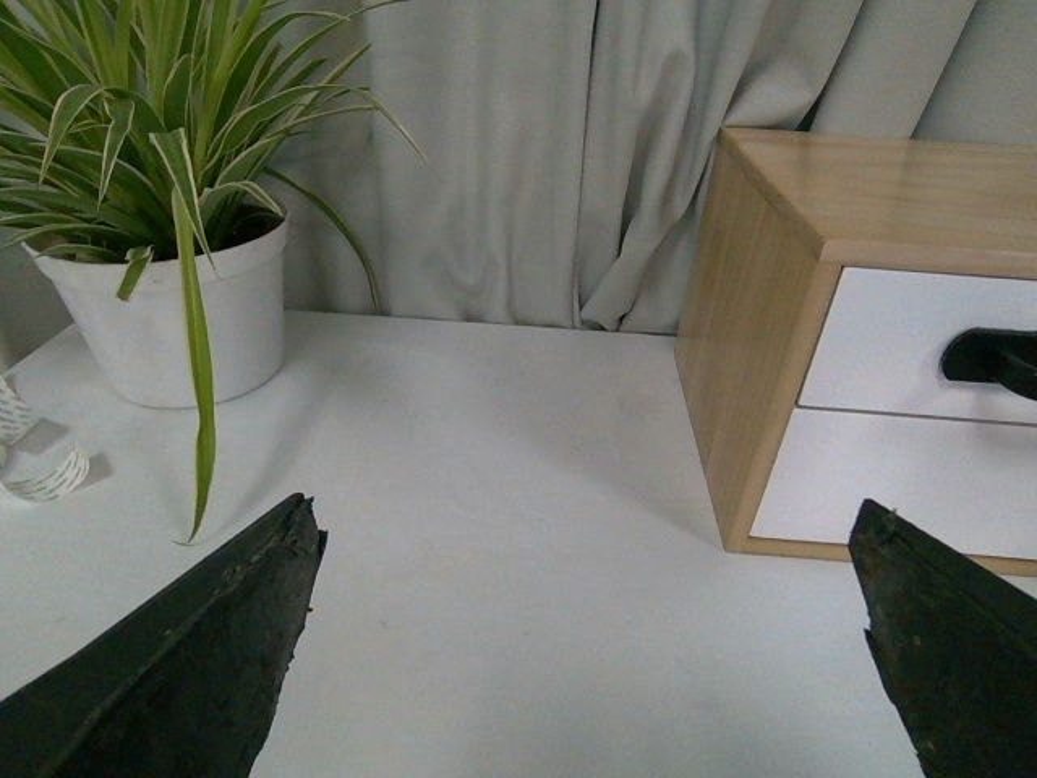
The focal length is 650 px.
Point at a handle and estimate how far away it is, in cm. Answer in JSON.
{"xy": [992, 359], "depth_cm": 31.0}
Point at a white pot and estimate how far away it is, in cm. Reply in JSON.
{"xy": [170, 310], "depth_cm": 44.3}
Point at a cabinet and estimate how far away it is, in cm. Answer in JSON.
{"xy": [738, 324], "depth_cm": 42.0}
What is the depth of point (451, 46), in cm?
51.1
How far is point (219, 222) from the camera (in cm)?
46.0
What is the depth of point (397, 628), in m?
0.358
